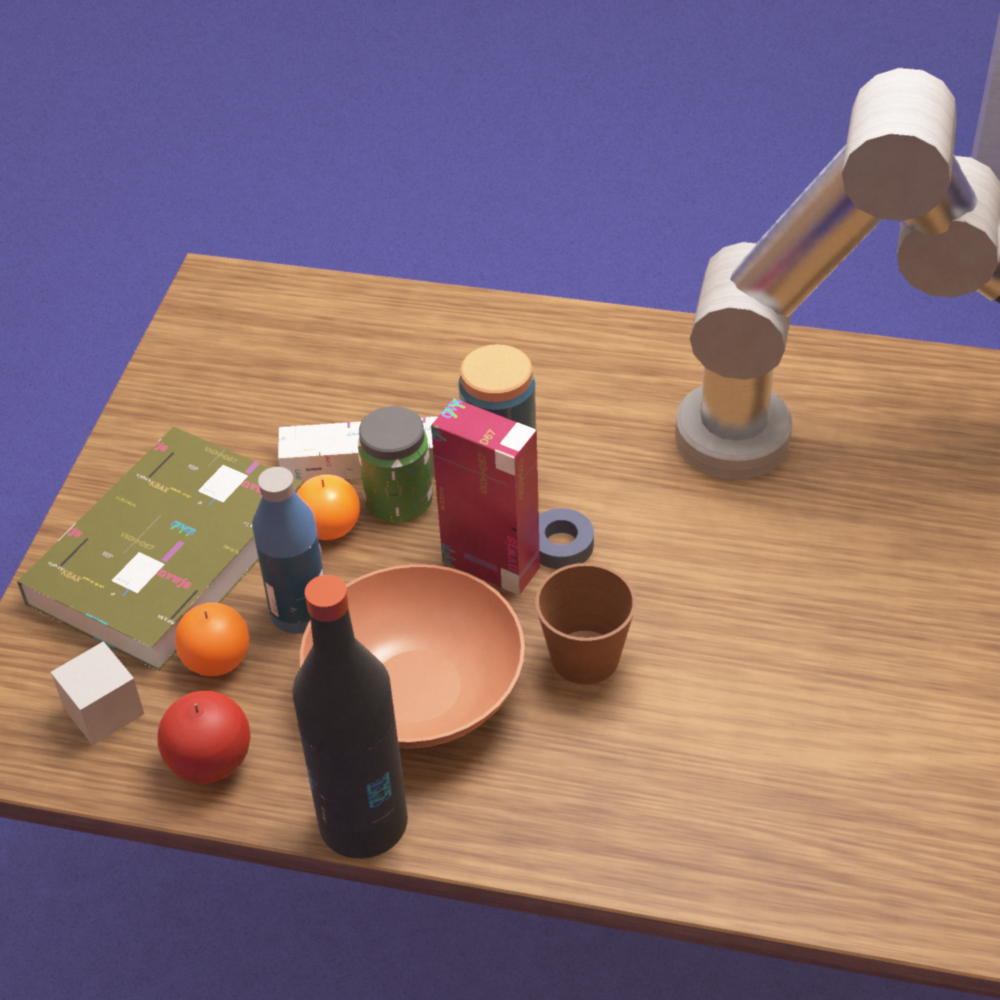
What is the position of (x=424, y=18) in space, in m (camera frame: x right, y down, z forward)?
(-0.149, -0.953, 3.453)

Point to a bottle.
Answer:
(348, 731)

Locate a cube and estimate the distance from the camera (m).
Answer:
[98,693], 1.514 m

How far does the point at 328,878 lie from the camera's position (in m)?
2.129

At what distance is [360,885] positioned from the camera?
2121 millimetres

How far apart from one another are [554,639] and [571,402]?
0.374 metres

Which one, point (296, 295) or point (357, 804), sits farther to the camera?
point (296, 295)

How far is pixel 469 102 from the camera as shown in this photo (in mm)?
3249

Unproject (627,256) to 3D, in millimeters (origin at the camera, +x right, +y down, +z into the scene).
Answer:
(214, -408, 2926)

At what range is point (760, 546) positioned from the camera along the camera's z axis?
1.676m

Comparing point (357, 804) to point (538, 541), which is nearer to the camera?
point (357, 804)

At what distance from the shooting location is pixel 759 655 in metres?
1.586

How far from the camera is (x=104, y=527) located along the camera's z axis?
1673 mm

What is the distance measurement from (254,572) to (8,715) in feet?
0.863

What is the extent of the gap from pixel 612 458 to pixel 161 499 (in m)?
0.450

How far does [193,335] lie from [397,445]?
38.5cm

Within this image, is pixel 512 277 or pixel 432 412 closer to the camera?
pixel 432 412

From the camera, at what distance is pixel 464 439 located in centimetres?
152.8

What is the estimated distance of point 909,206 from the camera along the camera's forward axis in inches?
57.60
